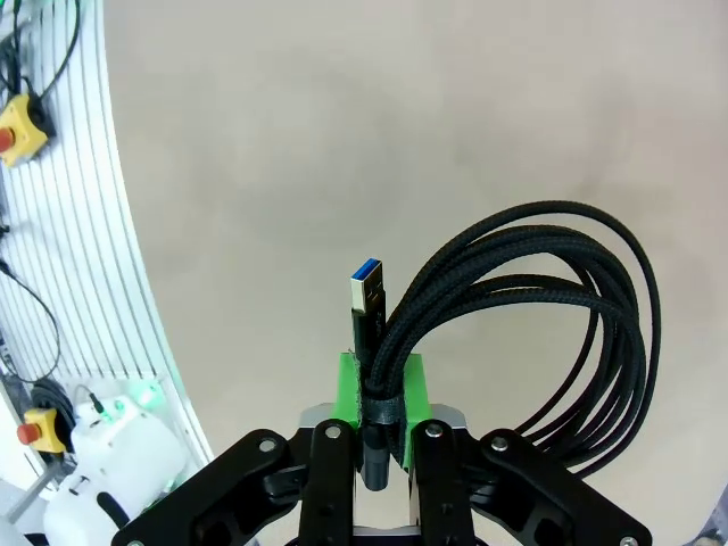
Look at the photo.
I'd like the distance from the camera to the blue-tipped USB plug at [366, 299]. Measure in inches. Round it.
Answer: Somewhere near 5 inches.
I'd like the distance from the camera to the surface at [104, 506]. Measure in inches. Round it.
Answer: Somewhere near 16 inches.
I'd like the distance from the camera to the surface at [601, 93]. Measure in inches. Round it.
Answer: Somewhere near 9 inches.
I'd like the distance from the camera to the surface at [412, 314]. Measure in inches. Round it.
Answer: Somewhere near 5 inches.
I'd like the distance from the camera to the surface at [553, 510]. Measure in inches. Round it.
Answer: Somewhere near 3 inches.
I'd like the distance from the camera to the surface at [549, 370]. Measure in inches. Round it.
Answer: Somewhere near 12 inches.
